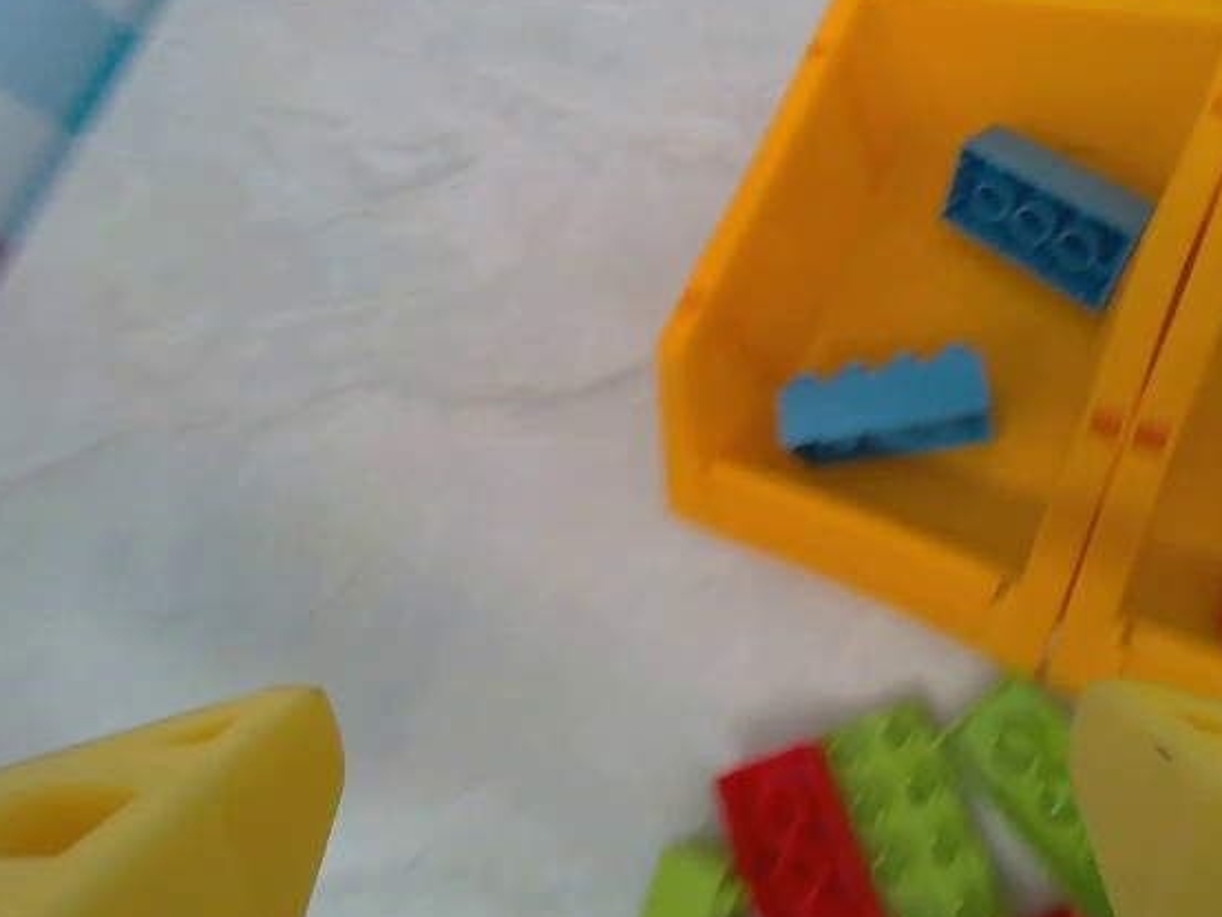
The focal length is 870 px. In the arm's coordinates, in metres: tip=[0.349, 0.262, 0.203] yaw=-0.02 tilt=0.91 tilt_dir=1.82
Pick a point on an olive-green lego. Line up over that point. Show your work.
Olive-green lego: at (926, 856)
Going straight down, the gripper lands at: (910, 752)
Gap right in the image ≈ 0.002 m
Gap up in the image ≈ -0.026 m
Image right, in the arm's axes = (cos(yaw), sin(yaw)) = (cos(-0.02), sin(-0.02)) = (1.000, -0.020)
Image up, in the arm's axes = (-sin(yaw), cos(yaw)) = (0.020, 1.000)
Move = gap right × image right + gap up × image up = 0.002 × (1.000, -0.020) + (-0.026) × (0.020, 1.000) = (0.001, -0.026) m
New position = tip + move = (0.349, 0.262) + (0.001, -0.026) = (0.350, 0.236) m
Distance to move = √(0.001² + (-0.026)²) = 0.026 m
Lined up to begin with (within 0.02 m)? 0.026 ≥ 0.02, so no
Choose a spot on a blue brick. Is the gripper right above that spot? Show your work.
Blue brick: at (1024, 199)
Going straight down, the gripper lands at: (910, 752)
Gap right in the image ≈ 0.056 m
Gap up in the image ≈ 0.163 m
Image right, in the arm's axes = (cos(yaw), sin(yaw)) = (cos(-0.02), sin(-0.02)) = (1.000, -0.020)
Image up, in the arm's axes = (-sin(yaw), cos(yaw)) = (0.020, 1.000)
Move = gap right × image right + gap up × image up = 0.056 × (1.000, -0.020) + 0.163 × (0.020, 1.000) = (0.059, 0.162) m
New position = tip + move = (0.349, 0.262) + (0.059, 0.162) = (0.408, 0.424) m
Distance to move = √(0.059² + 0.162²) = 0.172 m
Lined up (within 0.02 m)? 0.172 ≥ 0.02, so no
